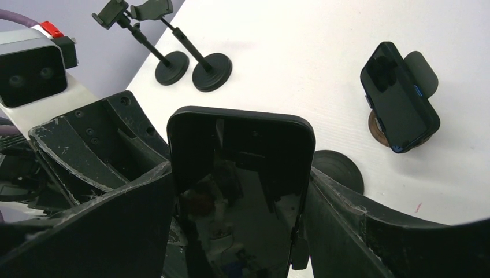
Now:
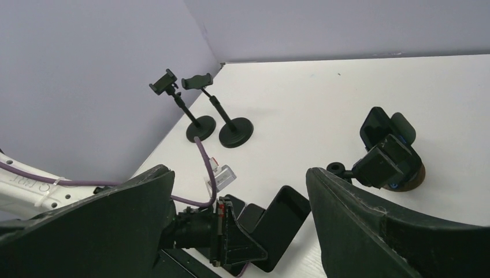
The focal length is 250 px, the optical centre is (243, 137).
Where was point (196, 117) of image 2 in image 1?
[164, 54]
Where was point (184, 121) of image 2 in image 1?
[153, 60]
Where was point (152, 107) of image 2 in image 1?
[111, 43]
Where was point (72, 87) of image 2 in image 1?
out of view
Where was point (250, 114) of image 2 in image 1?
[227, 48]
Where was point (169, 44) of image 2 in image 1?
out of view
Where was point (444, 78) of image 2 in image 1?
out of view
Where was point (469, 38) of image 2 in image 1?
out of view
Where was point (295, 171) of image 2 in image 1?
hidden
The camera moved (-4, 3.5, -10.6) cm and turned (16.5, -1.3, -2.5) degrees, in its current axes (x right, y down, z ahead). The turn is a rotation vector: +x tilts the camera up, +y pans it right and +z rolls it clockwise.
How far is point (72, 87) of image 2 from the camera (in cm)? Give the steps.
In image 1: out of view, so can't triangulate
Depth by eye ≈ 72.9 cm
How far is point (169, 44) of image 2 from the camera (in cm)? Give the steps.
In image 1: out of view, so can't triangulate
Depth by eye ≈ 94.7 cm
